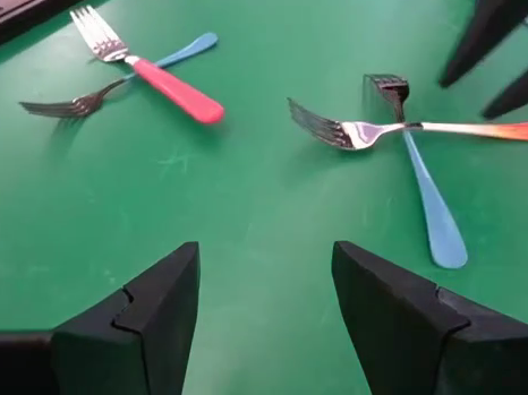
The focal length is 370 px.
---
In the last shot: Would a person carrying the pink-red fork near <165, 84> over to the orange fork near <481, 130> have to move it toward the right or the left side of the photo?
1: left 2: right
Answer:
2
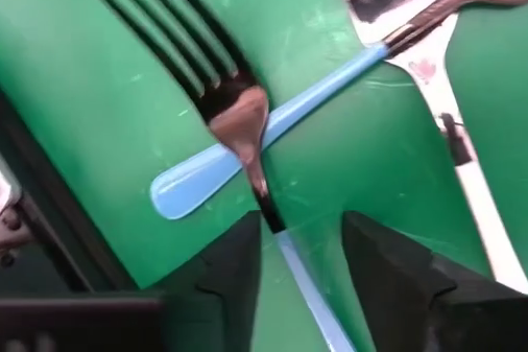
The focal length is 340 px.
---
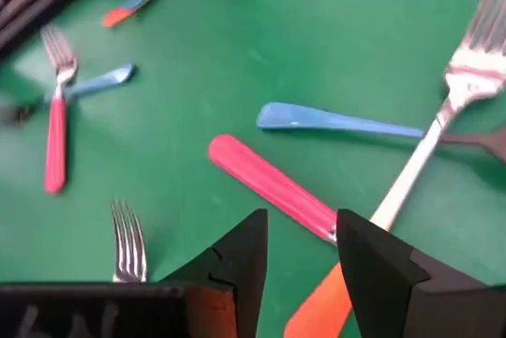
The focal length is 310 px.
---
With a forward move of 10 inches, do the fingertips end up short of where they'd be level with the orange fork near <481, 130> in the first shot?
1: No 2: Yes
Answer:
1
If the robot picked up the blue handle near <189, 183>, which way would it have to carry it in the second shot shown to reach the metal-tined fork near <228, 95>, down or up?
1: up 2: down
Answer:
1
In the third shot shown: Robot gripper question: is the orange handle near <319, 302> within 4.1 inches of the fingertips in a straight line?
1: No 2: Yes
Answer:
2
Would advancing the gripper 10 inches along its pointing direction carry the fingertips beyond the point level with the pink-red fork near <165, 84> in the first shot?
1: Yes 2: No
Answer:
1
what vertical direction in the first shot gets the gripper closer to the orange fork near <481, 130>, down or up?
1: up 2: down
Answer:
1
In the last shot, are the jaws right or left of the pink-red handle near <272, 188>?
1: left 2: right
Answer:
2
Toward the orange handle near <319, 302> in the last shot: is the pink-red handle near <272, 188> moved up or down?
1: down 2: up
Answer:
1
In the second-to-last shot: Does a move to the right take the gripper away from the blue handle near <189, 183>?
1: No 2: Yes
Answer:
2
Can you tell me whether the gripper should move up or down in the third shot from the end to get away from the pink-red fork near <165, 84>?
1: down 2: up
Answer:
1
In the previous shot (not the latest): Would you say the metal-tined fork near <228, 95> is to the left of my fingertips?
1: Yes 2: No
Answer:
1
